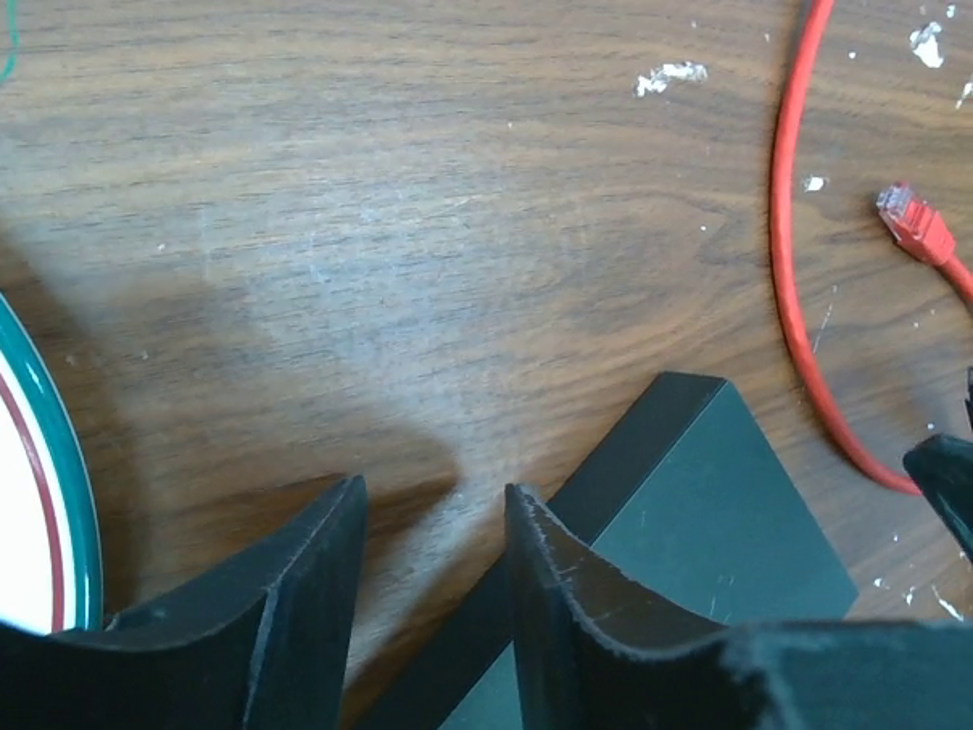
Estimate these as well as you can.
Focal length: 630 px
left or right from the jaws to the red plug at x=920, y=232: Right.
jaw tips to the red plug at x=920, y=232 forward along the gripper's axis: 0.11m.
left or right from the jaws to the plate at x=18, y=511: Left.
